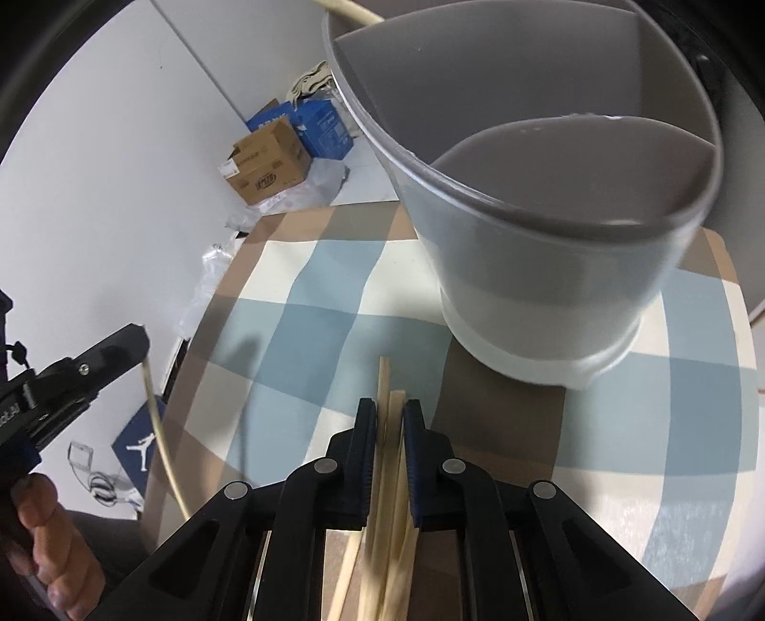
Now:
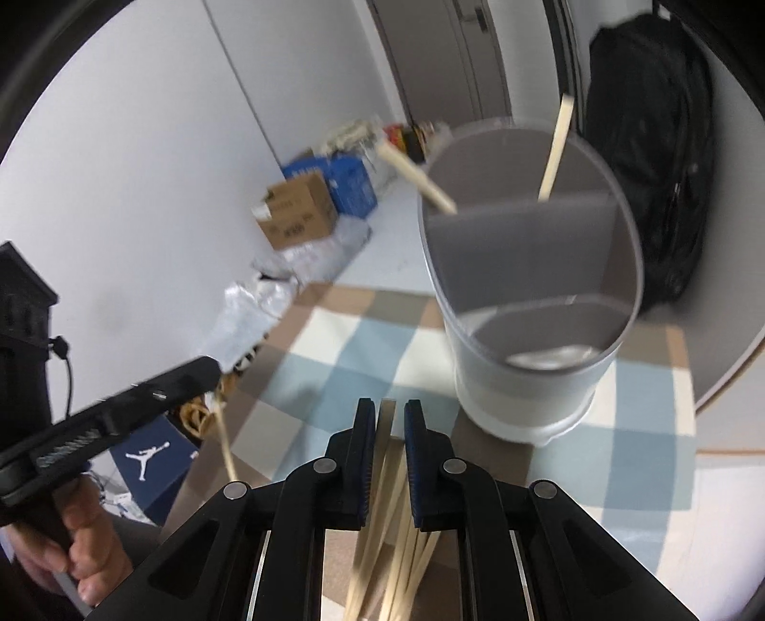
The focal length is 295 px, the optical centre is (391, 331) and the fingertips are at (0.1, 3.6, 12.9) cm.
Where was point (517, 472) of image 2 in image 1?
[547, 430]
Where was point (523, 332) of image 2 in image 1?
[545, 176]
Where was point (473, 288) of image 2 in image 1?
[440, 128]
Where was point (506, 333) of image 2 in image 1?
[511, 167]
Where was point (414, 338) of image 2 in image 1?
[382, 255]
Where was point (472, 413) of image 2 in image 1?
[470, 346]
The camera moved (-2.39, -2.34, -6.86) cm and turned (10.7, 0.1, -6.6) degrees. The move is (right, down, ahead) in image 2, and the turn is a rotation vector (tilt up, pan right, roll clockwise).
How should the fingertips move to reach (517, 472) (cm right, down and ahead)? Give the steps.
Match in image 1: (547, 430)
Lens distortion: too large to triangulate
Depth ≈ 17.5 cm
Right of the camera ≈ 8.8 cm
Down from the camera ≈ 9.8 cm
Offset = (right, down, depth) - fingertips = (8.8, 9.8, 17.5) - (0.1, 3.6, 12.9) = (8.7, 6.2, 4.6) cm
Would the fingertips close on that exact spot? no
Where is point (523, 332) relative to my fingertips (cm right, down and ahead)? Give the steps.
Match in image 1: (545, 176)
Lens distortion: too large to triangulate
Depth ≈ 13.1 cm
Right of the camera ≈ 6.3 cm
Down from the camera ≈ 0.1 cm
Offset = (right, down, depth) - fingertips = (6.3, 0.1, 13.1) - (0.1, 3.6, 12.9) = (6.2, -3.5, 0.2) cm
Would the fingertips close on that exact spot? no
